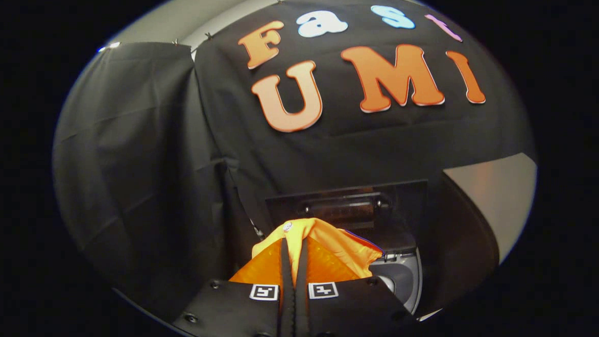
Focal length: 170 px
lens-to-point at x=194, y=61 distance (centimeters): 75.2
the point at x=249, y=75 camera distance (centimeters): 70.6
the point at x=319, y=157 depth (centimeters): 72.3
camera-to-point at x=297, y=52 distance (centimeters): 58.1
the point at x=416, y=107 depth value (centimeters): 49.1
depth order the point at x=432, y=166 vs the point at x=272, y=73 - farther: point at x=272, y=73
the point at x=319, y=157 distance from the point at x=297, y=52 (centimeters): 57.3
